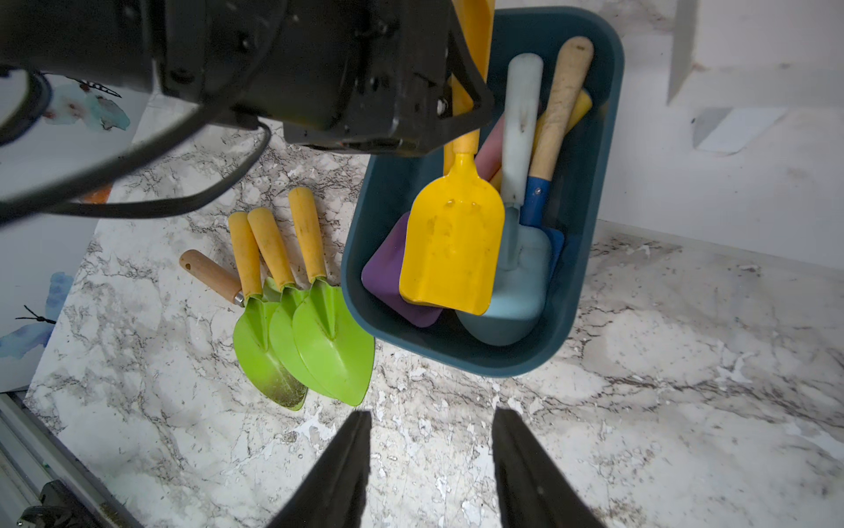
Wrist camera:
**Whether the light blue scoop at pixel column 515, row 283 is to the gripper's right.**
Yes

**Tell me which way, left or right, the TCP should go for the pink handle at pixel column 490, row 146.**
It's right for the pink handle at pixel column 490, row 146.

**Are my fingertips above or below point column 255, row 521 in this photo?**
The fingertips appear above point column 255, row 521 in the photo.

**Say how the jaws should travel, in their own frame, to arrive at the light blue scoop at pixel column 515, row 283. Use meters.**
Go 0.066 meters to the right, 0.022 meters down and 0.126 meters forward.

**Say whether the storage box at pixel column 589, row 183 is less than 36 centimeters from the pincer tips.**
Yes

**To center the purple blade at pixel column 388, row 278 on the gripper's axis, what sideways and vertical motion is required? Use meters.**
The alignment correction needed for the purple blade at pixel column 388, row 278 in the gripper frame is 0.030 meters to the left and 0.032 meters down.

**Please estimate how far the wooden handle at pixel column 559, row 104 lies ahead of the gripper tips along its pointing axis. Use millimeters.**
170 millimeters along the approach axis.

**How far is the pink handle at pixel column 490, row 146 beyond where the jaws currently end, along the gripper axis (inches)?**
Roughly 7.7 inches.

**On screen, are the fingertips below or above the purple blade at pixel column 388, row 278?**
In the image, the fingertips are below the purple blade at pixel column 388, row 278.

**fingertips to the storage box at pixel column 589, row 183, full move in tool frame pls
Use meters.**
The TCP reaches the storage box at pixel column 589, row 183 after a tool-frame translation of 0.105 meters to the right, 0.045 meters up and 0.130 meters forward.

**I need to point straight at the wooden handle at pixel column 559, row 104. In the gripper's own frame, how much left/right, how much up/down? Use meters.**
The sideways and vertical offset from the gripper's axis to the wooden handle at pixel column 559, row 104 is 0.094 meters to the right and 0.087 meters up.

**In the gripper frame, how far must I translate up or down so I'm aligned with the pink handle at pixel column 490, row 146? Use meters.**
For the arm to point straight at the pink handle at pixel column 490, row 146, its up/down shift in the gripper's frame is 0.058 meters up.

